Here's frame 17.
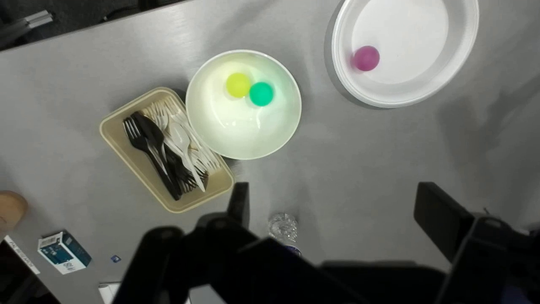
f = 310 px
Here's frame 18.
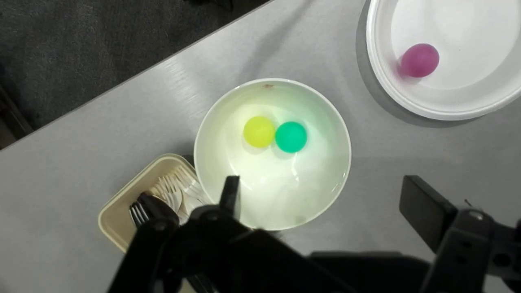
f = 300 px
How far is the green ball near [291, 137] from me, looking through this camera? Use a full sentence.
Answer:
The camera sees the green ball near [291, 137] at a depth of 36.2 cm.
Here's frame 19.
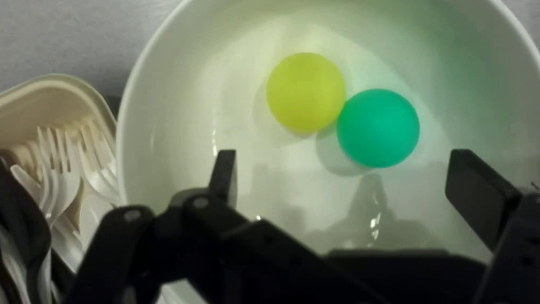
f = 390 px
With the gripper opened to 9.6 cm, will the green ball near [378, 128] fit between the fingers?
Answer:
Yes.
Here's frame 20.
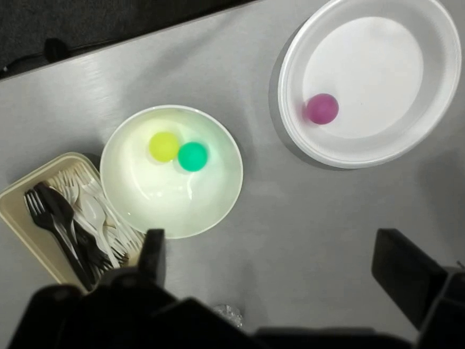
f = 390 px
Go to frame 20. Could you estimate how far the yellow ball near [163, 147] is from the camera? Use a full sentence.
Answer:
The range from the camera to the yellow ball near [163, 147] is 50.3 cm.
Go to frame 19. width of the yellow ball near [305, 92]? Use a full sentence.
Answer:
A grasp on the yellow ball near [305, 92] requires a jaw opening of about 4.0 cm.
